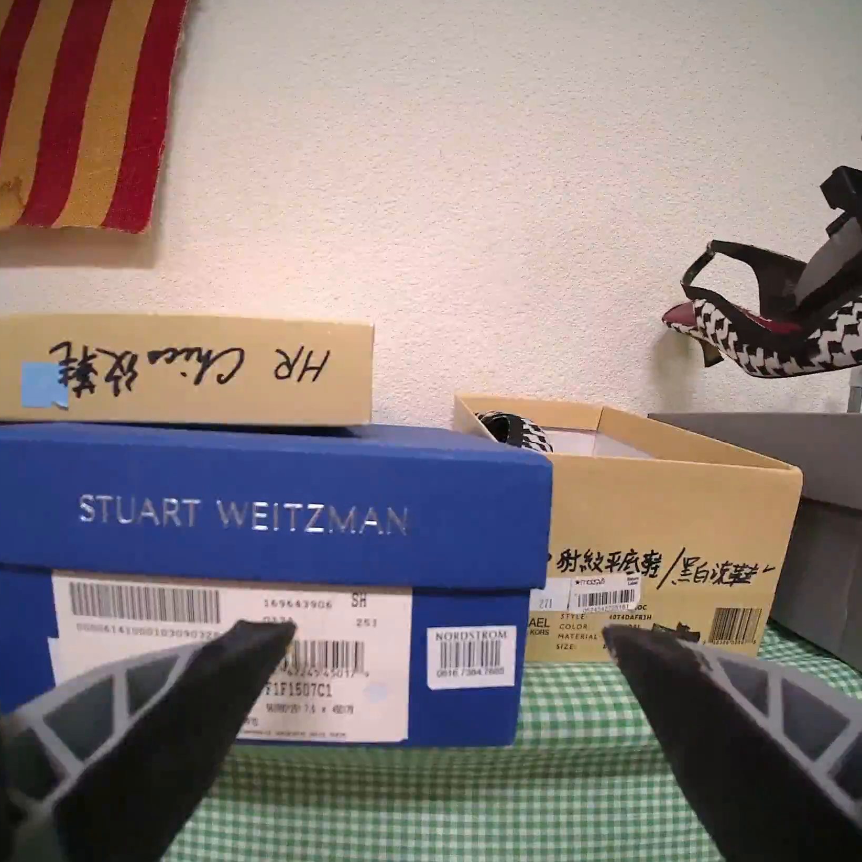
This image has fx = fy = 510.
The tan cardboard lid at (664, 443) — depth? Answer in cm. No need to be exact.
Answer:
Approximately 35 cm
